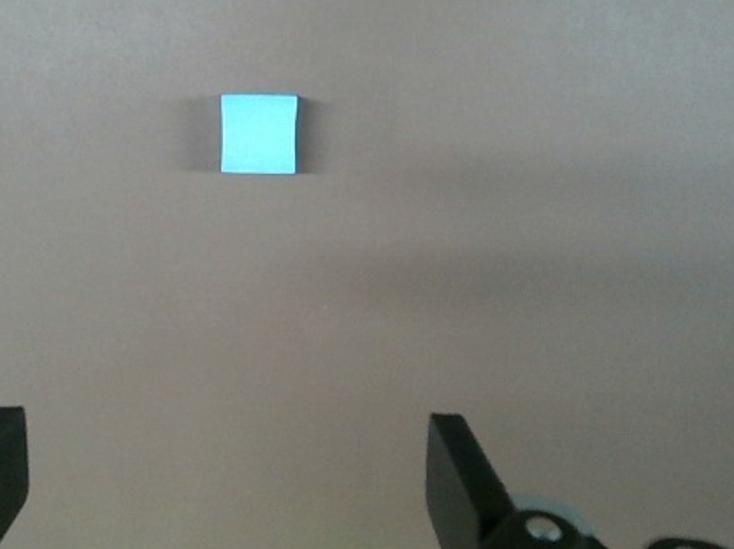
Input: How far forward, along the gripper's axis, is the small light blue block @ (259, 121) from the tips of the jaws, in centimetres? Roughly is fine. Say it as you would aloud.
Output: thirty-eight centimetres
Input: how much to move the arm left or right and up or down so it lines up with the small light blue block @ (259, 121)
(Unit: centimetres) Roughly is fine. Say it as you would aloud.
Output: right zero centimetres, then up nine centimetres
